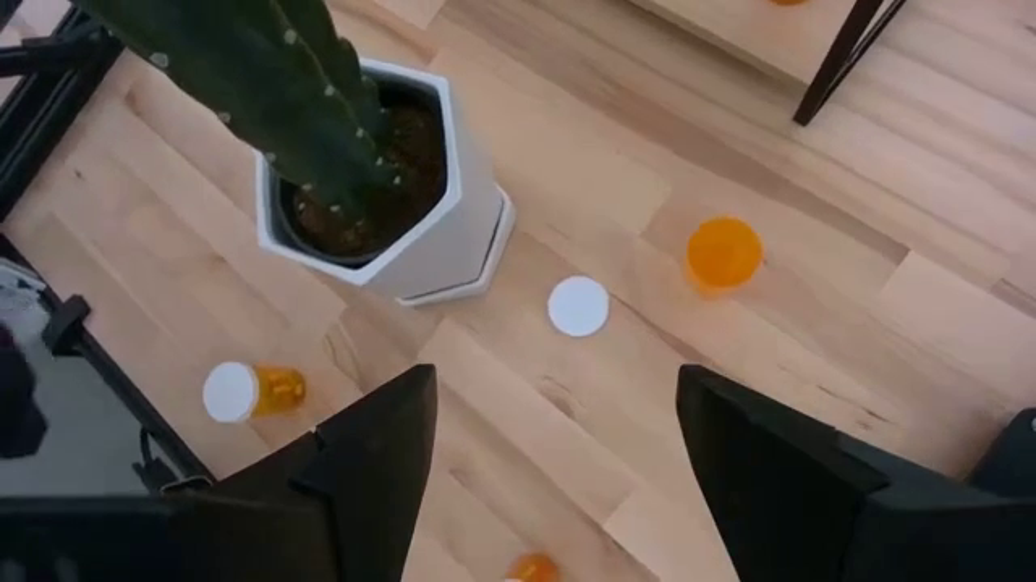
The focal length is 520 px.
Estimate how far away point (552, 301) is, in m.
0.400
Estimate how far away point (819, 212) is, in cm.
36.2
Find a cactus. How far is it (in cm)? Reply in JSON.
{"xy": [253, 54], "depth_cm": 16.8}
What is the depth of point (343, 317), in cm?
44.7
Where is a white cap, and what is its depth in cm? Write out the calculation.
Pixel: (232, 382)
Edge pixels: (231, 362), (231, 422)
Size in pixels = 422 − 362 = 60 px
Actual size ≈ 4.4 cm
Distance = focal length × actual size / size in pixels = 520 × 4.4 / 60 = 38.1 cm
